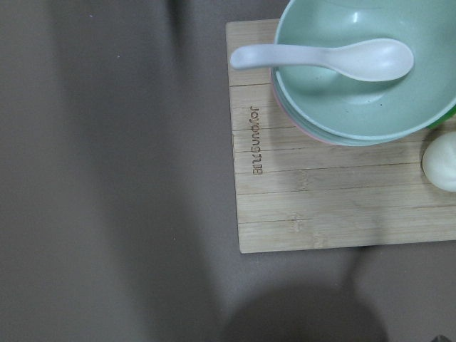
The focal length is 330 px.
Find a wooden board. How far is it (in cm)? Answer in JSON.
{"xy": [315, 195], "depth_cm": 34.7}
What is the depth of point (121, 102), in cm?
35.3
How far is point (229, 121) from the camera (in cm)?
35.4
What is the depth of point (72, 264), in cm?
37.0
